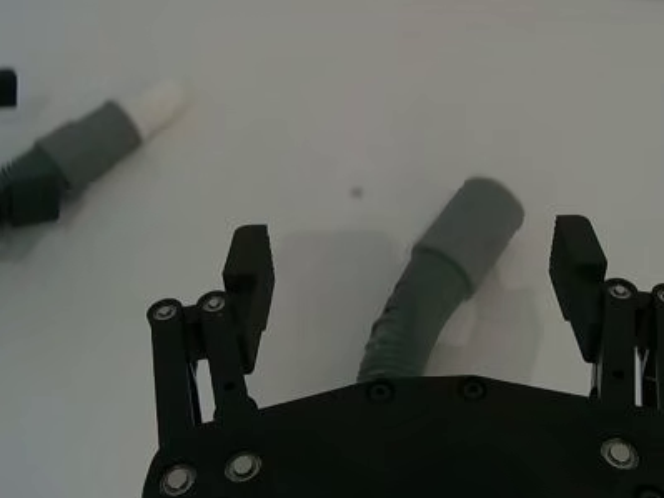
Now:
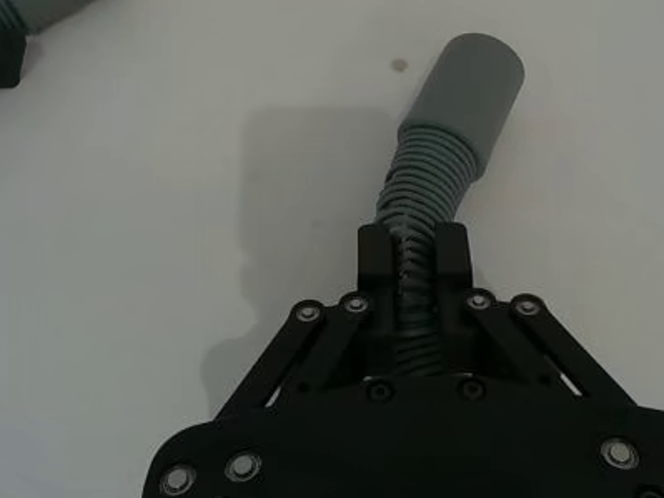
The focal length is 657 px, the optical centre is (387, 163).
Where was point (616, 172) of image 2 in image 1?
[513, 287]
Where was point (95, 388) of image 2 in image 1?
out of view
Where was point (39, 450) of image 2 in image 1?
out of view
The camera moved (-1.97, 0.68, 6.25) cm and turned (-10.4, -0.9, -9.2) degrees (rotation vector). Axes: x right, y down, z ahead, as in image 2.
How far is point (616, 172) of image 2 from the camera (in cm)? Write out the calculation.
In image 1: (513, 287)
Lens distortion: small
Without the rotation = (513, 287) rotated by (10.4, 0.9, 9.2) degrees = (509, 186)
Disparity in x = 509 − 616 = -107 px
Pixels from centre = 509 − 387 = 122 px
Depth = (focal length × move right − pixels from centre × move ahead) / disparity = (657 × (-1.97) − 122 × 6.25) / (-107) = (-1294.29 − 762.5) / (-107) = -2056.79 / (-107) = 19.2 cm
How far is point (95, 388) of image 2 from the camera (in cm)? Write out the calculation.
In image 1: out of view, so can't triangulate
Depth ≈ 15.8 cm
